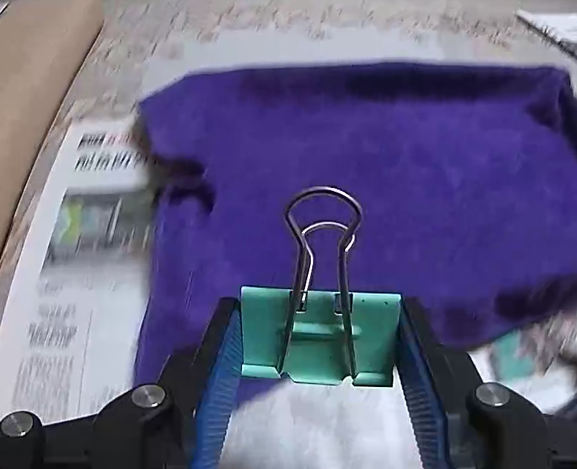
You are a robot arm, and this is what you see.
Assess if the green clip near 319,336 is at a larger distance from the camera than the purple towel near 399,200. Reply YES or NO.

NO.

Say whether the surface at 450,91 is located less than 70 centimetres from the camera that shot this. Reply YES or NO.

YES.

Distance between the green clip near 319,336 and the surface at 287,173 please
Measure in centimetres. Number only.

19.3

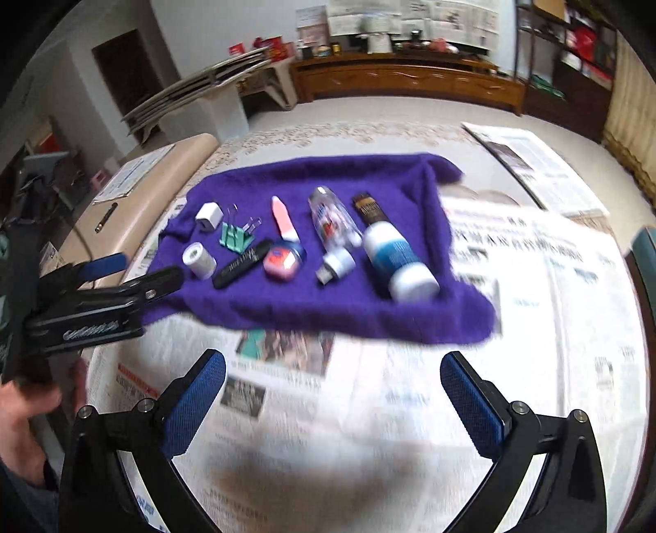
Assess if the surface at 512,225 is at a larger distance from the camera than the white-blue bottle near 400,258. Reply YES or NO.

YES.

Say whether the purple towel near 295,176 is located less than 20 centimetres from the camera that shot this. Reply YES or NO.

NO.

Distance between the purple towel near 295,176 and the white-blue bottle near 400,258 please
Measure in centimetres. Number only.

20.9

